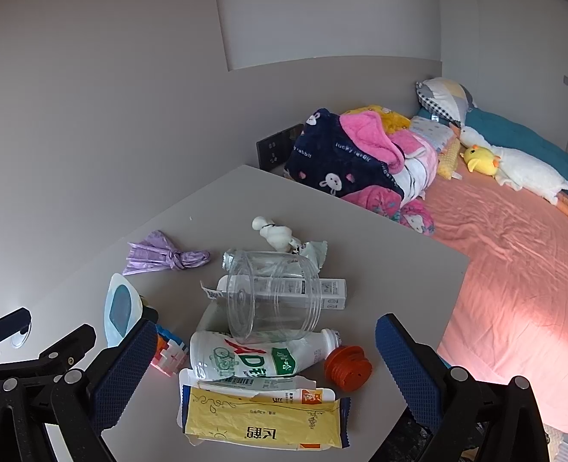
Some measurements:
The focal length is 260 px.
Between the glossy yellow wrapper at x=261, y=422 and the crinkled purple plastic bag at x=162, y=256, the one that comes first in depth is the glossy yellow wrapper.
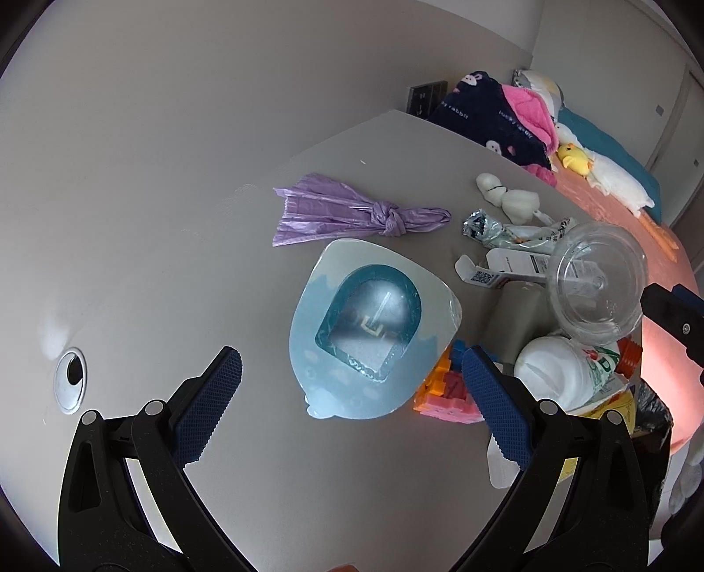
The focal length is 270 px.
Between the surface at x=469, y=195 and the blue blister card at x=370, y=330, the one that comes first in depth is the blue blister card at x=370, y=330.
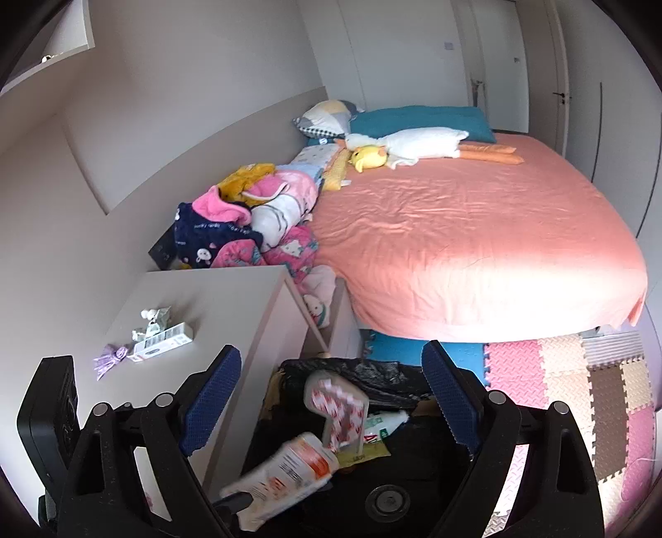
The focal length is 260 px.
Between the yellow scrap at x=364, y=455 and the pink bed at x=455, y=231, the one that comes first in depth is the yellow scrap.
